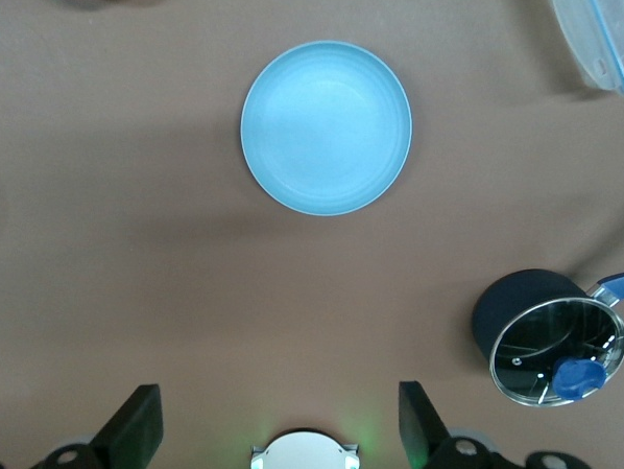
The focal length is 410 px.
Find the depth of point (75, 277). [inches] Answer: 22.1 inches
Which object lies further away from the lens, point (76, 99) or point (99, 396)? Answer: point (99, 396)
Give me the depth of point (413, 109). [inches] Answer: 18.9 inches
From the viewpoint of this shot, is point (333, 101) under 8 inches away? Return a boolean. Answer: false
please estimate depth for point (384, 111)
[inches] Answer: 18.9 inches
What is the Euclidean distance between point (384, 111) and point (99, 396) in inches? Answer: 24.1 inches
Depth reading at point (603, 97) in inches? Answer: 18.7 inches
